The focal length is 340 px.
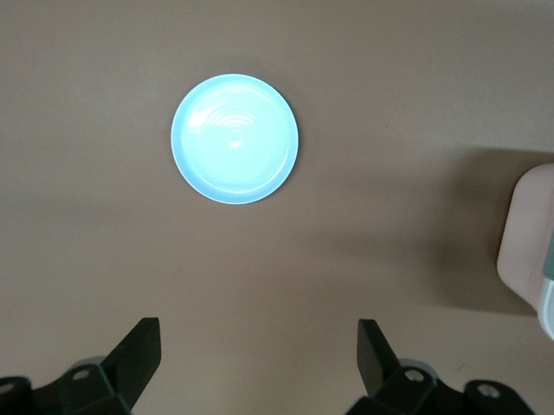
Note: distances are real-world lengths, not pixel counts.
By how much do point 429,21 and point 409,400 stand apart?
0.513 metres

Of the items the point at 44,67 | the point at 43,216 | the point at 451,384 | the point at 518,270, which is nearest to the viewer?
the point at 518,270

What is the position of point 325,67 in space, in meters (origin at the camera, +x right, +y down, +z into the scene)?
(0.065, -0.205, 0.477)

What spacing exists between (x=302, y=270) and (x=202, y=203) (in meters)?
0.191

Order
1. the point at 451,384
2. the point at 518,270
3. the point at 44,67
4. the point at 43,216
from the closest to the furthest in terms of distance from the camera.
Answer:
the point at 518,270, the point at 44,67, the point at 43,216, the point at 451,384

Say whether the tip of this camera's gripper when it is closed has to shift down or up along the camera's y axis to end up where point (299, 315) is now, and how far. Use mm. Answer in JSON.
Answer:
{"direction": "down", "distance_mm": 110}

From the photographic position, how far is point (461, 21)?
45.8 centimetres

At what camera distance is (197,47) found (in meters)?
0.477

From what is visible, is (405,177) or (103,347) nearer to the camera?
(405,177)

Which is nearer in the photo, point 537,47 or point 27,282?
point 537,47

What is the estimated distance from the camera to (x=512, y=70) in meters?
0.468

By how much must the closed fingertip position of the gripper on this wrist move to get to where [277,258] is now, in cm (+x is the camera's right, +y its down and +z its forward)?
(0.7, 1.3, 37.2)

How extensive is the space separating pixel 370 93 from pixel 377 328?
41.6cm

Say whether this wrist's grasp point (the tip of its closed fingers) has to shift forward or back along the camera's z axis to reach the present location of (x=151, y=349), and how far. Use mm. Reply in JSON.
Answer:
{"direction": "back", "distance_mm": 22}

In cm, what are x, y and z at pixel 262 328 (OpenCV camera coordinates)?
(-2.9, 19.8, 56.2)

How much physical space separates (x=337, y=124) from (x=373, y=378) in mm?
415

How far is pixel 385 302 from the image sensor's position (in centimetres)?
54.5

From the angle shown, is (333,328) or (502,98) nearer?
(502,98)

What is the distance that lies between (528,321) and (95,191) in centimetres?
72.7

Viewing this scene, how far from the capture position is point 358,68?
0.475 m

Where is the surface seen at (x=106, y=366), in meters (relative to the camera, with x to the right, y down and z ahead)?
(-0.061, 0.054, 0.116)

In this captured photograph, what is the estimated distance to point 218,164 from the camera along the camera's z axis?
506 millimetres

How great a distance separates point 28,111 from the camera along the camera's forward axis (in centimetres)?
50.4

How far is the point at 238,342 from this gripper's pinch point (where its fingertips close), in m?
0.440

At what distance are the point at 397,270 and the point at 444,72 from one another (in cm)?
30.1

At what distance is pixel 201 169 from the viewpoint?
0.508m

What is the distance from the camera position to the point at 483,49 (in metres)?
0.464
